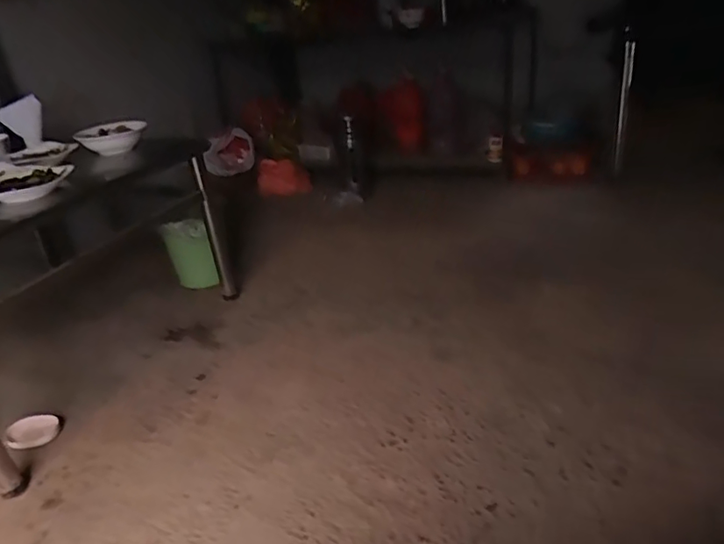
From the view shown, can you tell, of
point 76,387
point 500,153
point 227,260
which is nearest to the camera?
point 76,387

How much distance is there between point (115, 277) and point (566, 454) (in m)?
1.47

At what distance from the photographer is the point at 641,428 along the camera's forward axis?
114.2 centimetres

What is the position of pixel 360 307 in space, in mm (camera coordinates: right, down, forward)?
(-4, 104, 1588)

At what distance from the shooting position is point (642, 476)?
1.07m

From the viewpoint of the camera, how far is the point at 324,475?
3.712 ft

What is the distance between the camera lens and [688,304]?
1.86 meters

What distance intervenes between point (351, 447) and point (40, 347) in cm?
99.6

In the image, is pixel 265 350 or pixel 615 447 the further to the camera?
pixel 265 350

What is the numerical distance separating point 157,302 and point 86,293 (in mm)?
214

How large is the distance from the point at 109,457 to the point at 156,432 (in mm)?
116

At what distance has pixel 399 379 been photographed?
4.488 ft

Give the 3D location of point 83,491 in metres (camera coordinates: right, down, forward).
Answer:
(-0.587, 0.464, 1.148)

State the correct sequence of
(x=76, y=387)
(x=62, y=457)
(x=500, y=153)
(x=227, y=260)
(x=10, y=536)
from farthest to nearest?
(x=500, y=153) → (x=227, y=260) → (x=76, y=387) → (x=62, y=457) → (x=10, y=536)

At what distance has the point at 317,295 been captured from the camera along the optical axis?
173.4cm

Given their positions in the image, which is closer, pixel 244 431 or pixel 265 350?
pixel 244 431

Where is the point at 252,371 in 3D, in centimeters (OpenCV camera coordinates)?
(-29.6, 27.0, 147.5)

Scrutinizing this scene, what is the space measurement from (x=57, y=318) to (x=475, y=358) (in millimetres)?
1241

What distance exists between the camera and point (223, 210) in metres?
1.92

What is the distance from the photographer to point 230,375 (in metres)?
1.48

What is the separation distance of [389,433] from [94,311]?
1.06 metres

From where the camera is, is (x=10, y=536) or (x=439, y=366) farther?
(x=439, y=366)

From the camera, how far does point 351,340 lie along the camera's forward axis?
1.52 m
